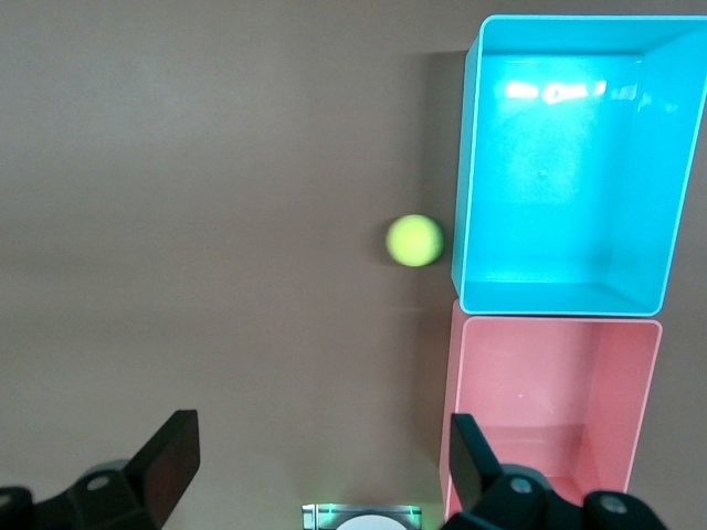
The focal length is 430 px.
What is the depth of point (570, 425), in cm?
65.6
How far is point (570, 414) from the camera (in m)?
0.651
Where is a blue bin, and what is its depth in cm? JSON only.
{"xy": [582, 105], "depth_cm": 53.7}
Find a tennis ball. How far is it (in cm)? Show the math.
Position in the image: (413, 240)
Edges: (386, 246), (442, 235)
Span in pixels = sqrt((442 - 386)^2 + (246 - 235)^2) = 57 px
True span ≈ 7.4 cm
Distance from the camera = focal length * true span / span in pixels = 430 * 7.4 / 57 = 55.8 cm
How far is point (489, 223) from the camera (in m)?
0.580
